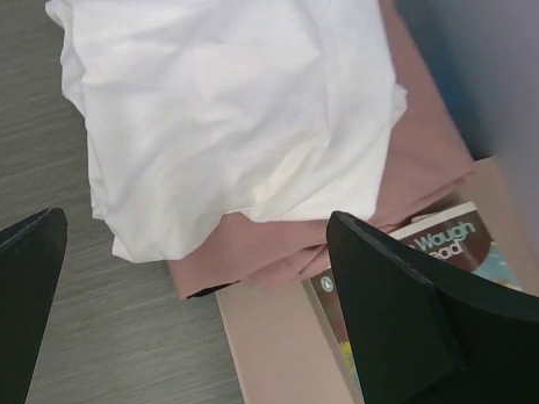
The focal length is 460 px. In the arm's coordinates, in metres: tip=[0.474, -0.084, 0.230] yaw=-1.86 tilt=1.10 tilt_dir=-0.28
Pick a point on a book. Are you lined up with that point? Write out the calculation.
Book: at (454, 236)
Going straight down, the gripper lands at: (202, 246)
Gap right in the picture ≈ 0.178 m
Gap up in the picture ≈ 0.010 m
Picture right, in the arm's axes = (cos(yaw), sin(yaw)) = (cos(-1.86), sin(-1.86)) = (-0.285, -0.958)
Picture up, in the arm's axes = (-sin(yaw), cos(yaw)) = (0.958, -0.285)
Move = gap right · picture right + gap up · picture up = 0.178 · (-0.285, -0.958) + 0.010 · (0.958, -0.285) = (-0.041, -0.173) m
Goal = tip + move = (0.474, -0.084) + (-0.041, -0.173) = (0.433, -0.257) m
Distance to move = √((-0.041)² + (-0.173)²) = 0.178 m
Lined up (within 0.02 m)? 0.178 ≥ 0.02, so no
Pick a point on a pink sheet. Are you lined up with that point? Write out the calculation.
Pink sheet: at (429, 160)
Going straight down, the gripper lands at: (202, 246)
Gap right in the picture ≈ 0.156 m
Gap up in the picture ≈ 0.060 m
Picture right, in the arm's axes = (cos(yaw), sin(yaw)) = (cos(-1.86), sin(-1.86)) = (-0.285, -0.958)
Picture up, in the arm's axes = (-sin(yaw), cos(yaw)) = (0.958, -0.285)
Move = gap right · picture right + gap up · picture up = 0.156 · (-0.285, -0.958) + 0.060 · (0.958, -0.285) = (0.013, -0.167) m
Goal = tip + move = (0.474, -0.084) + (0.013, -0.167) = (0.487, -0.251) m
Distance to move = √(0.013² + (-0.167)²) = 0.168 m
Lined up (within 0.02 m)? 0.168 ≥ 0.02, so no
